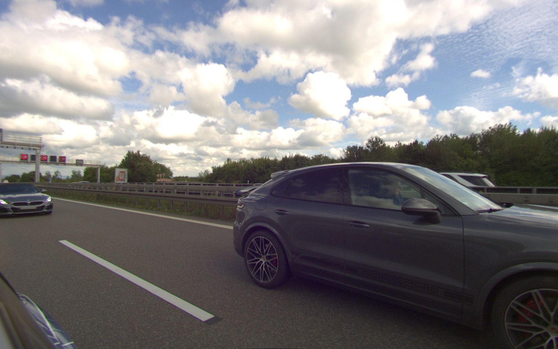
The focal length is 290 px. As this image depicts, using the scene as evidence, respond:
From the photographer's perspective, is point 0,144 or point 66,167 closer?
point 0,144

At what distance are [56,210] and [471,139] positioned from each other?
8052cm

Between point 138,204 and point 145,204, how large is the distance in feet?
1.80

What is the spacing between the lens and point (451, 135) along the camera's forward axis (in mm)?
74624

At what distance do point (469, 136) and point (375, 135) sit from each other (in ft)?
112

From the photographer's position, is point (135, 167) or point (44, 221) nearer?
point (44, 221)

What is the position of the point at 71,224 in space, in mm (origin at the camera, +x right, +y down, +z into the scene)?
(-6998, 1692, 9981)

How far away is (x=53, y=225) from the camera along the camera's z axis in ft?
31.7

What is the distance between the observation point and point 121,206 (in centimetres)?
1676

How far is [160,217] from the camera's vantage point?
453 inches

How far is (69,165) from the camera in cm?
7711

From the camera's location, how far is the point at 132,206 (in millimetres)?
16032

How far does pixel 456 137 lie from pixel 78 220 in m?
80.5

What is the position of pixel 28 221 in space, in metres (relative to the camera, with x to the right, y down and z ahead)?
(-9.04, 1.71, 10.63)

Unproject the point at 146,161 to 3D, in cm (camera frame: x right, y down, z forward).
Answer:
(-3452, -312, 7789)

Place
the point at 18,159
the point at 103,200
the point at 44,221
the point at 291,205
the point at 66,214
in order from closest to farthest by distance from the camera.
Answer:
1. the point at 291,205
2. the point at 44,221
3. the point at 66,214
4. the point at 103,200
5. the point at 18,159

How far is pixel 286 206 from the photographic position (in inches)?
223

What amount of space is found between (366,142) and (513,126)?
39646 mm

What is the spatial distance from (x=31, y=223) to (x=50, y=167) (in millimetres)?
80272

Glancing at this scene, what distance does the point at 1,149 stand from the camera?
3679 cm

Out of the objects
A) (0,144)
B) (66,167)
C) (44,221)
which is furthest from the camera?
(66,167)

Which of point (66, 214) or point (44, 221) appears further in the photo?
point (66, 214)

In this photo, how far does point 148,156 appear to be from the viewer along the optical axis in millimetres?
78860
